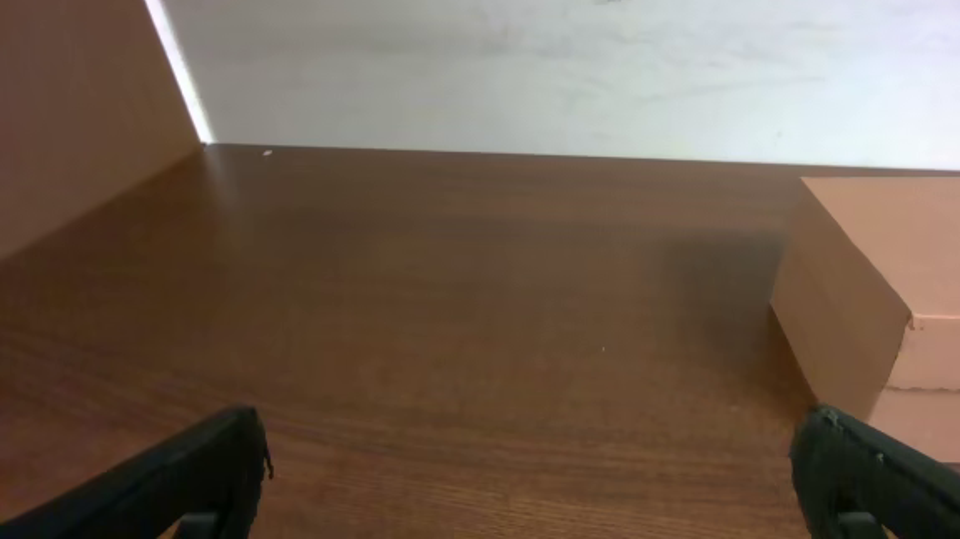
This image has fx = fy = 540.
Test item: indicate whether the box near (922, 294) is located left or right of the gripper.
Right
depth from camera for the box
Around 0.237 m
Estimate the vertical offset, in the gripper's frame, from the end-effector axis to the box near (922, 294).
Down by 0.054 m
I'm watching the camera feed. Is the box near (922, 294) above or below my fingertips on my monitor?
Above
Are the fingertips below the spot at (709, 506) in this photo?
No
